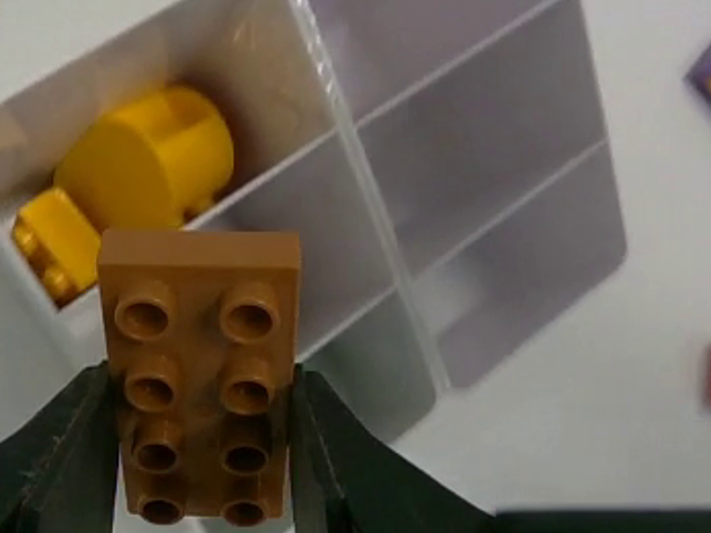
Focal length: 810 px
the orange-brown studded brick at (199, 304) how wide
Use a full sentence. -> The span of the orange-brown studded brick at (199, 304) from edge to edge is 1.2 inches.
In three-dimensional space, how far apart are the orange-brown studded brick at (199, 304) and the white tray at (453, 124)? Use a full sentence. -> A straight line from the orange-brown studded brick at (199, 304) to the white tray at (453, 124) would be 9.5 inches long.
